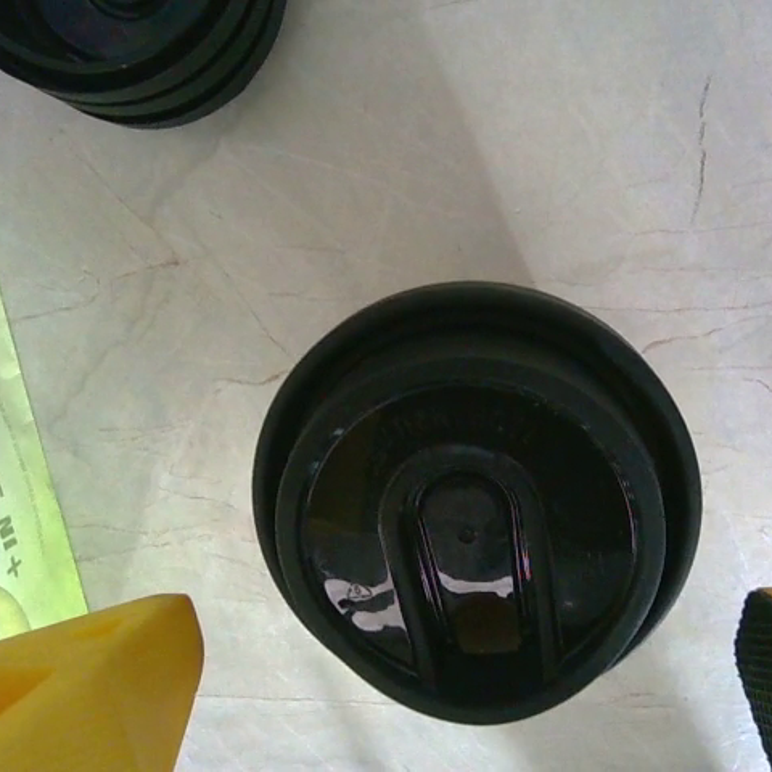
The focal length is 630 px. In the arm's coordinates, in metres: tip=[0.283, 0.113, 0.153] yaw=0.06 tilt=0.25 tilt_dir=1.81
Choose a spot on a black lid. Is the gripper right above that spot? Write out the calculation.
Black lid: pixel (476, 481)
Where the gripper would land: (476, 538)
Error right in the picture: about 0.000 m
Error up in the picture: about 0.012 m
Picture right, in the arm's axes = (cos(yaw), sin(yaw)) = (cos(0.06), sin(0.06)) = (0.998, 0.060)
Picture up, in the arm's axes = (-sin(yaw), cos(yaw)) = (-0.060, 0.998)
Move = error right * picture right + error up * picture up = 0.000 * (0.998, 0.060) + 0.012 * (-0.060, 0.998) = (-0.001, 0.012) m
Goal = tip + move = (0.283, 0.113) + (-0.001, 0.012) = (0.282, 0.125) m
Length of the move = sqrt((-0.001)^2 + 0.012^2) = 0.012 m
Lined up (within 0.02 m)? 0.012 < 0.02, so yes
